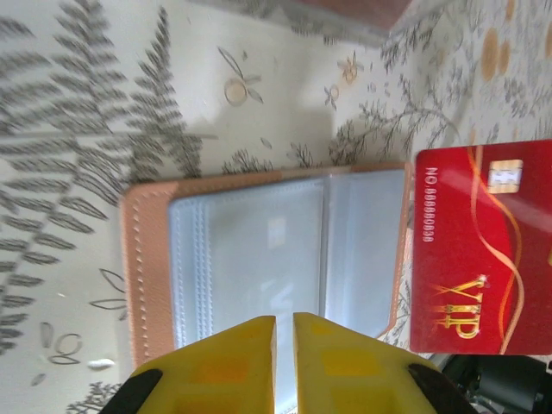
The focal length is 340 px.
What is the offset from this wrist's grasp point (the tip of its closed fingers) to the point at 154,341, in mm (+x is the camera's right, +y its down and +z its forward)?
(-38, 5, 5)

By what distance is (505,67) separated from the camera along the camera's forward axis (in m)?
0.30

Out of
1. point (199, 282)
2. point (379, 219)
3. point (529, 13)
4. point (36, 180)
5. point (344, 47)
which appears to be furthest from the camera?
point (529, 13)

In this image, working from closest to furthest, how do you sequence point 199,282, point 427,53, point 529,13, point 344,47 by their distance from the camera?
point 199,282 → point 344,47 → point 427,53 → point 529,13

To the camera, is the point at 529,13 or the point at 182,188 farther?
the point at 529,13

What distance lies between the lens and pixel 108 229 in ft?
0.30

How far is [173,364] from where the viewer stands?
66 mm

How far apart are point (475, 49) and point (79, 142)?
274 millimetres

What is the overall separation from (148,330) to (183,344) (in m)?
0.01

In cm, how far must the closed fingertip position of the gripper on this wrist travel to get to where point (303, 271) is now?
4.2

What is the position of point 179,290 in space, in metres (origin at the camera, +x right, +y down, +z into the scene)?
(-0.029, 0.024, 0.099)

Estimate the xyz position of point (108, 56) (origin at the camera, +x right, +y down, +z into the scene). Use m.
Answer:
(-0.042, -0.038, 0.083)

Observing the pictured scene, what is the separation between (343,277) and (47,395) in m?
0.12

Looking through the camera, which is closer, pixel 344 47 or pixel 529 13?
pixel 344 47

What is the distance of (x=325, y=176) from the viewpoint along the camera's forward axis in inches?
5.27

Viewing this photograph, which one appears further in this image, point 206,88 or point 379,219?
point 379,219

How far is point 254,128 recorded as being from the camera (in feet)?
0.39

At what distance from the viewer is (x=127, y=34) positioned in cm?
8.5

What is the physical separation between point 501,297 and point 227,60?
126 mm

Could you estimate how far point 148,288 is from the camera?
0.310ft

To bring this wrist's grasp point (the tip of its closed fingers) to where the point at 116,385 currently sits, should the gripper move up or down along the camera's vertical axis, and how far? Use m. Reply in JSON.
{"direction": "down", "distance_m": 0.019}

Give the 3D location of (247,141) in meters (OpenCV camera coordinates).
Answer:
(-0.011, -0.023, 0.117)

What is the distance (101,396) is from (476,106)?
0.30 meters

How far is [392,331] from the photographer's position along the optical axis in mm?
229

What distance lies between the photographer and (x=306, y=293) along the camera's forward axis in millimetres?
137

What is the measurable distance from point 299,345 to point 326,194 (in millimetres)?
74

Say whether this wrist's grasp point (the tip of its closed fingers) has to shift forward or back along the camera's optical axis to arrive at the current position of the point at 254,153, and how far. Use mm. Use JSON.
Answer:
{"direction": "forward", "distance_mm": 26}
